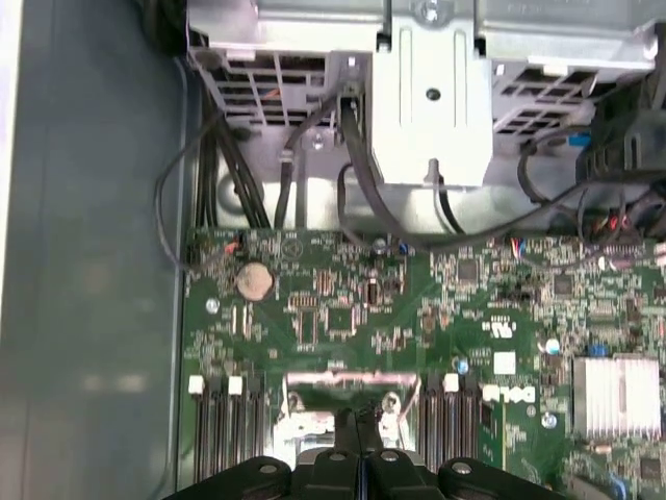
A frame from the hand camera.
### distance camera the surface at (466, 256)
243 mm

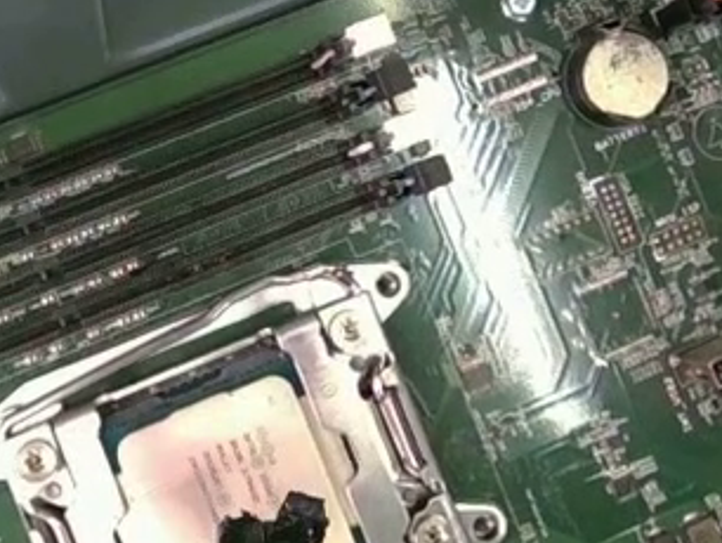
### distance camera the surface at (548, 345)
218 mm

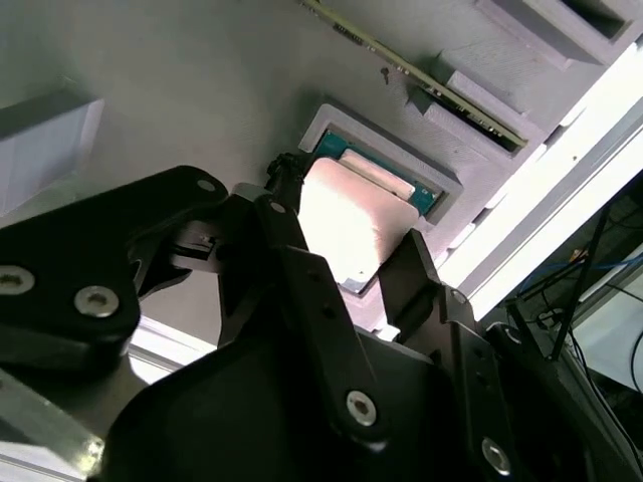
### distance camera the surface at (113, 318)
63 mm

